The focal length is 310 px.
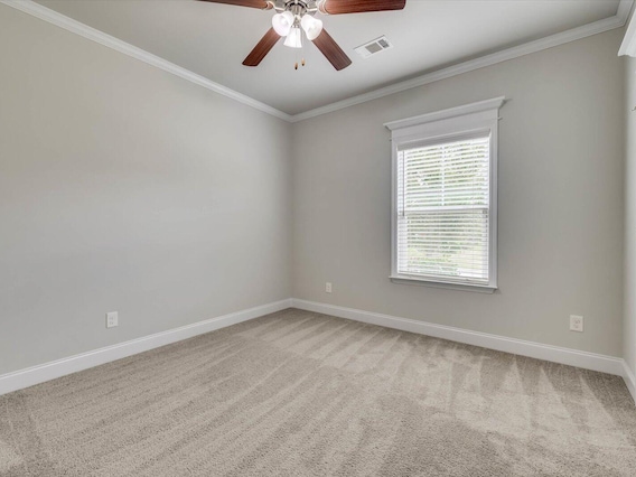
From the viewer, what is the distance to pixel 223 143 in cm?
353

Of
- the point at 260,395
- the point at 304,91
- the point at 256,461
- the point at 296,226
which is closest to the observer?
the point at 256,461

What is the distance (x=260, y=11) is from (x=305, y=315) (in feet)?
10.5

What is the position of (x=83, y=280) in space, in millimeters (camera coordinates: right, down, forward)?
(-1877, 337, 2448)

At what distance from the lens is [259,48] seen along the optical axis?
215 cm

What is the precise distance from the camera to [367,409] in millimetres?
1934

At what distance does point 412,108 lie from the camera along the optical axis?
3.37m

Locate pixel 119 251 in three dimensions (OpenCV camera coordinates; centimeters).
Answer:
(-172, 11, 266)

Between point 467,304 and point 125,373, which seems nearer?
point 125,373

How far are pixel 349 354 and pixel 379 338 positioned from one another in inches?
20.3

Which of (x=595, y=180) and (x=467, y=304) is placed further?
(x=467, y=304)

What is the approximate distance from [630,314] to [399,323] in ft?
6.03

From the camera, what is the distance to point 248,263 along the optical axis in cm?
382

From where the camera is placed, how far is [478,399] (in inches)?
80.9

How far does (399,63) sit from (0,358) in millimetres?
3956

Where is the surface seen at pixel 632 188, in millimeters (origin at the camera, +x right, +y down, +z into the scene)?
(2112, -335, 2149)

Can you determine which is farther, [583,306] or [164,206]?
[164,206]

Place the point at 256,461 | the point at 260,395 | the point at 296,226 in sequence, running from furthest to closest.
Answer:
the point at 296,226 > the point at 260,395 > the point at 256,461

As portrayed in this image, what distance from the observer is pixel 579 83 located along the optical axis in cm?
252

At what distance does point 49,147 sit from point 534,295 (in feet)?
13.3

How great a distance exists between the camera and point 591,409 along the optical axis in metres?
1.94

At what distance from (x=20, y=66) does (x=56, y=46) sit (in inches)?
12.2

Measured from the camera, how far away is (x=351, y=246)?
3874 mm
